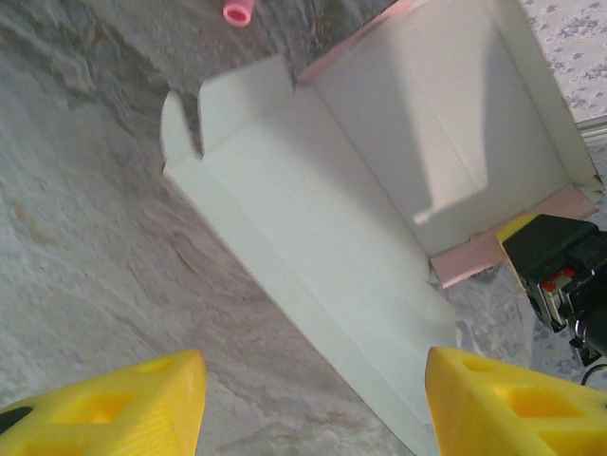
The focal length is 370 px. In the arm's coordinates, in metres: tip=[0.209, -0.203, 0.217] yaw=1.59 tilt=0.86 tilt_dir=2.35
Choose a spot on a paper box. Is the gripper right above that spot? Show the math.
Paper box: at (340, 180)
Spot straight below the gripper: (119, 306)
Gap right in the picture ≈ 0.116 m
Gap up in the picture ≈ 0.085 m
Picture right, in the arm's axes = (cos(yaw), sin(yaw)) = (cos(1.59), sin(1.59)) = (-0.019, 1.000)
Picture up, in the arm's axes = (-sin(yaw), cos(yaw)) = (-1.000, -0.019)
Move = gap right × picture right + gap up × picture up = 0.116 × (-0.019, 1.000) + 0.085 × (-1.000, -0.019) = (-0.087, 0.114) m
New position = tip + move = (0.209, -0.203) + (-0.087, 0.114) = (0.122, -0.089) m
Distance to move = √((-0.087)² + 0.114²) = 0.143 m
Lined up (within 0.02 m)? 0.143 ≥ 0.02, so no
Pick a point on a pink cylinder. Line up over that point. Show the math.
Pink cylinder: at (237, 18)
Spot straight below the gripper: (119, 306)
Gap right in the picture ≈ 0.070 m
Gap up in the picture ≈ 0.225 m
Picture right, in the arm's axes = (cos(yaw), sin(yaw)) = (cos(1.59), sin(1.59)) = (-0.019, 1.000)
Picture up, in the arm's axes = (-sin(yaw), cos(yaw)) = (-1.000, -0.019)
Move = gap right × picture right + gap up × picture up = 0.070 × (-0.019, 1.000) + 0.225 × (-1.000, -0.019) = (-0.226, 0.066) m
New position = tip + move = (0.209, -0.203) + (-0.226, 0.066) = (-0.017, -0.137) m
Distance to move = √((-0.226)² + 0.066²) = 0.235 m
Lined up already (within 0.02 m)? 0.235 ≥ 0.02, so no
